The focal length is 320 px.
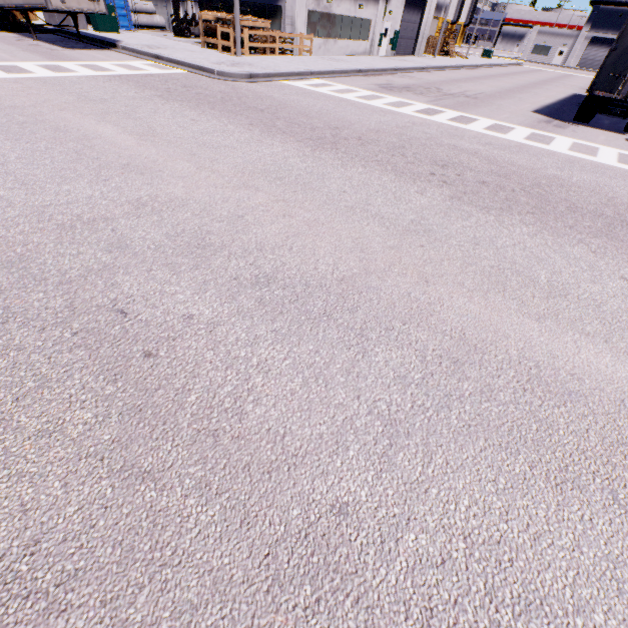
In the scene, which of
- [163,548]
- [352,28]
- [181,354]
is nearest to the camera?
[163,548]

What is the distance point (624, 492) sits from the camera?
242cm

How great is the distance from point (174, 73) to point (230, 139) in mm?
9352

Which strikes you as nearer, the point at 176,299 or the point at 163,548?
the point at 163,548

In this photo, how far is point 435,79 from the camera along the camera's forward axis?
2229 centimetres

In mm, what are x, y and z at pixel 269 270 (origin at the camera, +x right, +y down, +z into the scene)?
(-552, -538, 4016)

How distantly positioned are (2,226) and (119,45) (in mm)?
19261

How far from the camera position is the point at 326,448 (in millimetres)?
2432

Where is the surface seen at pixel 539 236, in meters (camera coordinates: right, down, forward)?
(3.88, -1.32, 5.52)

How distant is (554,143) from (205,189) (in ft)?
39.8

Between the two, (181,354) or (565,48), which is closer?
(181,354)

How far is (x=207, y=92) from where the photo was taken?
37.8 ft

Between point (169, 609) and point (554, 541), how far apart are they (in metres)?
2.40

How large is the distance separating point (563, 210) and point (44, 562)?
8.83 metres

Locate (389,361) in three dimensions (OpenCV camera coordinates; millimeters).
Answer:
(734, 461, 3131)

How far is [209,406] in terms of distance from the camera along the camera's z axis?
2.59 meters

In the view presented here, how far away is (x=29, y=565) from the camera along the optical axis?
178 cm

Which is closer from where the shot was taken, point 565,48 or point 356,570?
point 356,570

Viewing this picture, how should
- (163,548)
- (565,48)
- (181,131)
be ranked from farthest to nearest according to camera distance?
(565,48) > (181,131) > (163,548)

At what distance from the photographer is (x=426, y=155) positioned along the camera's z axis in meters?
8.43

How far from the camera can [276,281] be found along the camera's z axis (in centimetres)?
387

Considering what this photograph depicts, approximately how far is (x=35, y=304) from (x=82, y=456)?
73.9 inches

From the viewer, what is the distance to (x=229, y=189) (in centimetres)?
566
